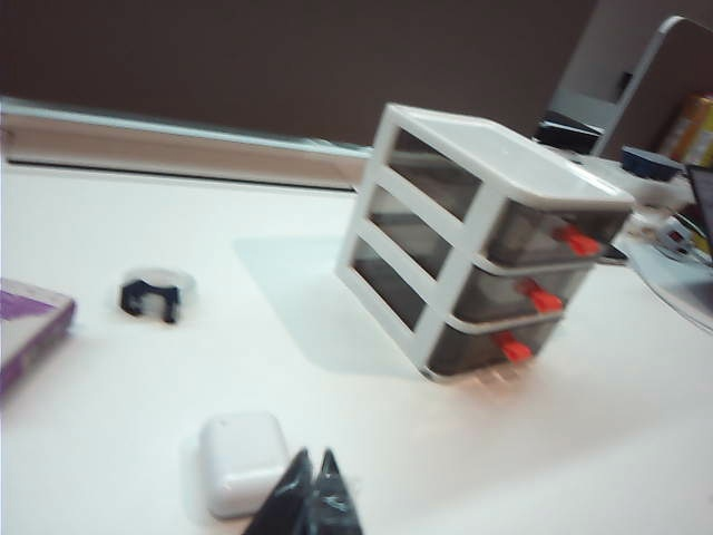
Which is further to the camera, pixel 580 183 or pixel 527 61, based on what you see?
pixel 527 61

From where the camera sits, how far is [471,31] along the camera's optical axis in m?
0.728

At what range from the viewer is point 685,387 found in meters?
0.474

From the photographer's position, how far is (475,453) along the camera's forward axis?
323 millimetres

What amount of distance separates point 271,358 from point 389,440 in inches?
3.78

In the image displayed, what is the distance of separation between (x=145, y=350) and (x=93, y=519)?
0.113 meters

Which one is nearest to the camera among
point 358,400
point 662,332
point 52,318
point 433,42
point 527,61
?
point 52,318

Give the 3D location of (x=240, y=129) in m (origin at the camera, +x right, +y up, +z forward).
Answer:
(-0.165, 0.182, 0.665)

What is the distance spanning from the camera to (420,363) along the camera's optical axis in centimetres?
37.2

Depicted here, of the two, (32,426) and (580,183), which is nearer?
(32,426)

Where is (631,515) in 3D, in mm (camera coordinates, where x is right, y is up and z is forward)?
(166, -155, 318)

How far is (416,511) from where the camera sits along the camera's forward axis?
274mm

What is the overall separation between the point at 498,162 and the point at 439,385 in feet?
0.536

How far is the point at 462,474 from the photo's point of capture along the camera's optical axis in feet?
1.004

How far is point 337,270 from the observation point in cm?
46.2

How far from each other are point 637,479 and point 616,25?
1.153 meters

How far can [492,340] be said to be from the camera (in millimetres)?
374

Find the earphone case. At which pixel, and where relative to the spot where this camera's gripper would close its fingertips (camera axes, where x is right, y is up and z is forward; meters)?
[240,459], offset (-0.051, -0.054, 0.149)
